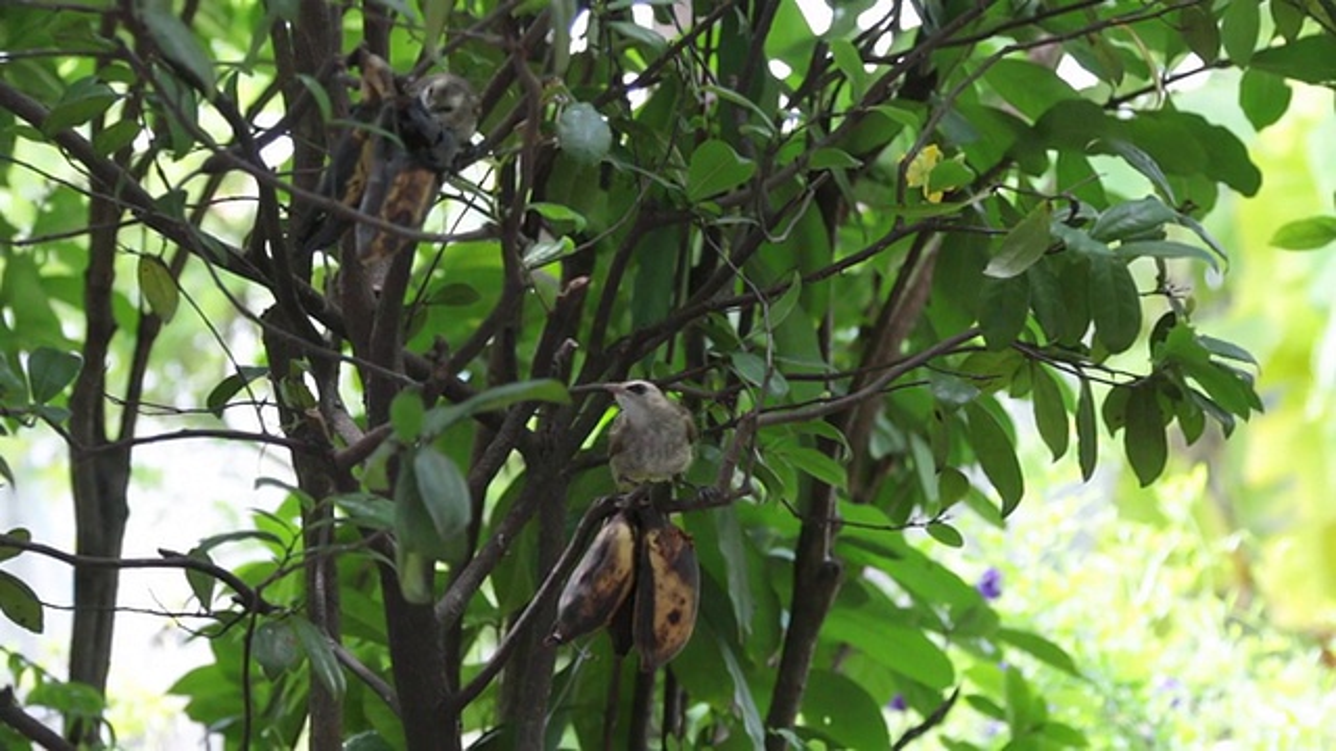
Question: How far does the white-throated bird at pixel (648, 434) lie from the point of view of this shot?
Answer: 2.33 metres

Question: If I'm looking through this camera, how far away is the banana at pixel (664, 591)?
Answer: 2.40 metres

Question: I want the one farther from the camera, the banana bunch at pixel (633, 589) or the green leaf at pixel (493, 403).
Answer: the banana bunch

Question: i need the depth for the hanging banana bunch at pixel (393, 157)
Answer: 2.14 metres

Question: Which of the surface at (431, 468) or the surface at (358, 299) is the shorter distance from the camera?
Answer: the surface at (431, 468)

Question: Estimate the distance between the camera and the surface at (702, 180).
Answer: 2.64 metres

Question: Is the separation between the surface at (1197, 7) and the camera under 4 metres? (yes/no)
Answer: yes

